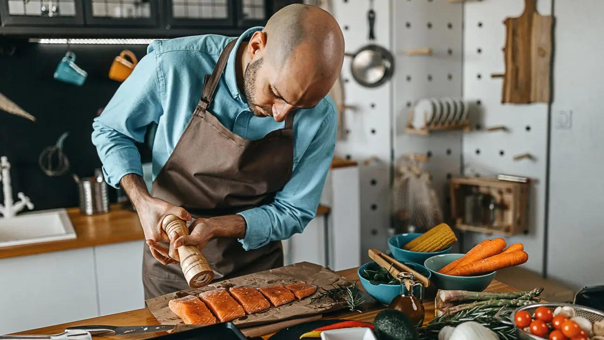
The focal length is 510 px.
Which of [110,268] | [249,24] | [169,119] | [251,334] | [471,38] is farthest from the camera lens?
[471,38]

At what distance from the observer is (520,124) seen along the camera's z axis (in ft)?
9.95

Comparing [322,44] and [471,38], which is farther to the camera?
[471,38]

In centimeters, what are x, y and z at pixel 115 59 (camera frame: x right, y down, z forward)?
(-98, -58, 267)

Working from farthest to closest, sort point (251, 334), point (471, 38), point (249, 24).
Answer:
point (471, 38)
point (249, 24)
point (251, 334)

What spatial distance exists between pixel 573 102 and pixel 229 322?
241 cm

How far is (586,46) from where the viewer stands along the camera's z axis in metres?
2.67

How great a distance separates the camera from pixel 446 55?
3.27 m

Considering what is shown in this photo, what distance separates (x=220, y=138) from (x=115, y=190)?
1638mm

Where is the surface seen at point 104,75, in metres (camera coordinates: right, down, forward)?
(-1.09, -0.52, 2.79)

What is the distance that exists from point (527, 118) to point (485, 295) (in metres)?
2.09

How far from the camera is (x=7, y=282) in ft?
6.93

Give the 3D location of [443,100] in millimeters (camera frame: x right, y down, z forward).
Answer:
(873, -429, 3141)

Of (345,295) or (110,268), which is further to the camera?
(110,268)

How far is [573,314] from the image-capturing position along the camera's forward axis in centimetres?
103

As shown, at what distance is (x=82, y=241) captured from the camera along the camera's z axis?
219 cm

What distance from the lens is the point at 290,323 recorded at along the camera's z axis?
118cm

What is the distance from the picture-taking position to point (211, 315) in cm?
118

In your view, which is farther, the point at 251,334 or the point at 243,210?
the point at 243,210

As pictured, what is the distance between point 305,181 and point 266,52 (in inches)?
20.5

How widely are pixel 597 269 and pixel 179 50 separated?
8.10 feet

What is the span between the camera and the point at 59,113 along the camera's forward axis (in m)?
2.73

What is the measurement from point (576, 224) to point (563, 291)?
14.8 inches
